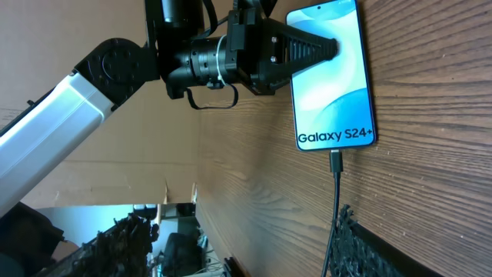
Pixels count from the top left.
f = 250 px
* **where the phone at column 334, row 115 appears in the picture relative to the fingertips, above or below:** above
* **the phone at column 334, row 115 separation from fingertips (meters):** 0.19
